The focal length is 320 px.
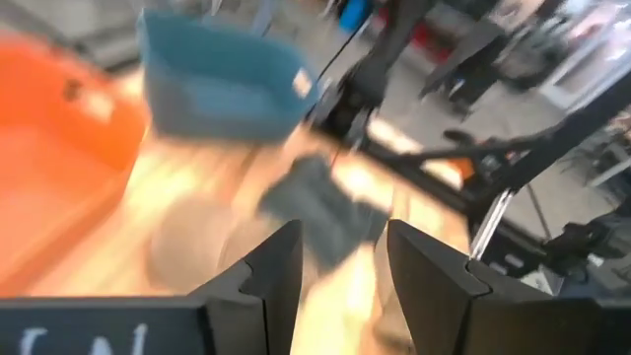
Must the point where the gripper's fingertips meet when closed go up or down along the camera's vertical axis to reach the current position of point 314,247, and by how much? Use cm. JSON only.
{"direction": "down", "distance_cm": 6.6}

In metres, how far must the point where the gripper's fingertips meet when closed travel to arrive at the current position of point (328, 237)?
0.331

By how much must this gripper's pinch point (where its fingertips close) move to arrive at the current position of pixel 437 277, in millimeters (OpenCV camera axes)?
(16, 2, -39)

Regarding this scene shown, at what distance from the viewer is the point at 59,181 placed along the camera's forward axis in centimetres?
36.0

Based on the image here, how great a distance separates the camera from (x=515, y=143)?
0.592 m

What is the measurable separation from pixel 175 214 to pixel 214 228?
5.1 cm

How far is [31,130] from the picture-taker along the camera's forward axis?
1.200 feet

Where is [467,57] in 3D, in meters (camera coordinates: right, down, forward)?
(0.122, -0.100, 0.259)

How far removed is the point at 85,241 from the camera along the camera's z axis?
1.100 ft

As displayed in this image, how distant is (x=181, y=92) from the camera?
43.1 cm

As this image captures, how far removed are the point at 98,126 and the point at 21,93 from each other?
3.27 inches

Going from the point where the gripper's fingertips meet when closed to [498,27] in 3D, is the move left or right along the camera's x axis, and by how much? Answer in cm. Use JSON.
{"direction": "right", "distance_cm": 13.5}

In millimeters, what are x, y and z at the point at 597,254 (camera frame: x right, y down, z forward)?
(594, 158, 671)

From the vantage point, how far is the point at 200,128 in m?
0.485

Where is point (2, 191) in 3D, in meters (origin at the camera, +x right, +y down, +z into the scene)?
(-0.327, 0.012, 0.327)

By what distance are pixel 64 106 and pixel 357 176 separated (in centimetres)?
46.9

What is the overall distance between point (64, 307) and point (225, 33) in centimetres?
59.6

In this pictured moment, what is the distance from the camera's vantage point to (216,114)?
464 mm

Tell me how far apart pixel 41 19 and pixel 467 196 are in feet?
7.417

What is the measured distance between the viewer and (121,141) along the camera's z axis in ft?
1.129

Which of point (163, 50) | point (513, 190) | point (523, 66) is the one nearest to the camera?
point (523, 66)

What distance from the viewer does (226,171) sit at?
1.611 ft

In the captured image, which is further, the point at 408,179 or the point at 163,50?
the point at 408,179

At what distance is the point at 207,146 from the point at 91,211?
0.741ft

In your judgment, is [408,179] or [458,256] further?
[408,179]

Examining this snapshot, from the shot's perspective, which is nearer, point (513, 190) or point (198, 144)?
point (198, 144)

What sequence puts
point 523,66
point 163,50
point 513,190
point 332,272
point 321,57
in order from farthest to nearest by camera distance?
point 321,57, point 513,190, point 163,50, point 332,272, point 523,66
